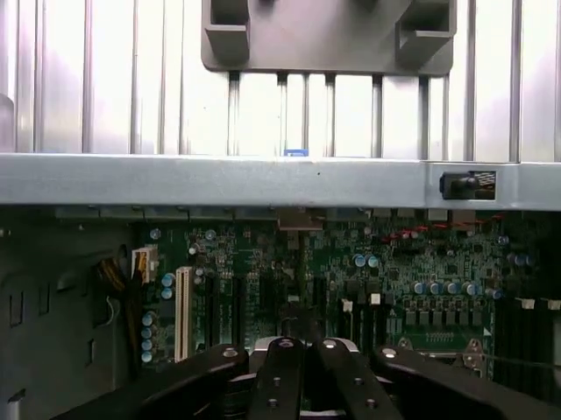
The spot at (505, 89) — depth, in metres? About 0.294 metres
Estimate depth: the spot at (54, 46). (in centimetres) About 28.3 centimetres
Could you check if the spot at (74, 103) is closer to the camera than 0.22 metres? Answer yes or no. No
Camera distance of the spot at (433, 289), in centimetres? About 26.1 centimetres
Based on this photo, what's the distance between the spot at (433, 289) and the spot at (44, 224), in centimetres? About 25.4 centimetres
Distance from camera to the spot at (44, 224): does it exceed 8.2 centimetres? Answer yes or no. Yes
